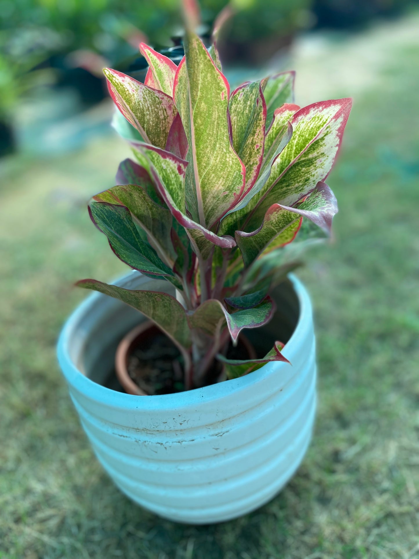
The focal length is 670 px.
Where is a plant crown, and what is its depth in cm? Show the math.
Location: (214, 197)
Edge pixels: (200, 384), (214, 45)
Size in pixels = √((214 - 200)² + (384 - 45)²) = 339 px
True size ≈ 34.7 cm
Depth = focal length × true size / size in pixels = 670 × 34.7 / 339 = 68.6 cm
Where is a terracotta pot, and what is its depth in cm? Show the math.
Location: (135, 341)
Edge pixels: (115, 358), (248, 340)
Size in pixels = √((248 - 115)² + (358 - 340)²) = 134 px
True size ≈ 18.4 cm
Depth = focal length × true size / size in pixels = 670 × 18.4 / 134 = 92.0 cm
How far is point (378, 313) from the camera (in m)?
1.261
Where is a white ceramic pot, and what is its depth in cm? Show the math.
Location: (197, 423)
Edge pixels: (69, 385), (308, 441)
Size in pixels = √((308 - 69)² + (441 - 385)²) = 245 px
True size ≈ 27.3 cm
Depth = focal length × true size / size in pixels = 670 × 27.3 / 245 = 74.7 cm
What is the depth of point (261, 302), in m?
0.723
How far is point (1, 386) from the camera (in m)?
1.186
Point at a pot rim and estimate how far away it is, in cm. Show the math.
Location: (175, 397)
Edge pixels: (63, 375), (296, 352)
Size in pixels = √((296 - 63)² + (375 - 352)²) = 234 px
True size ≈ 24.6 cm
Depth = focal length × true size / size in pixels = 670 × 24.6 / 234 = 70.4 cm
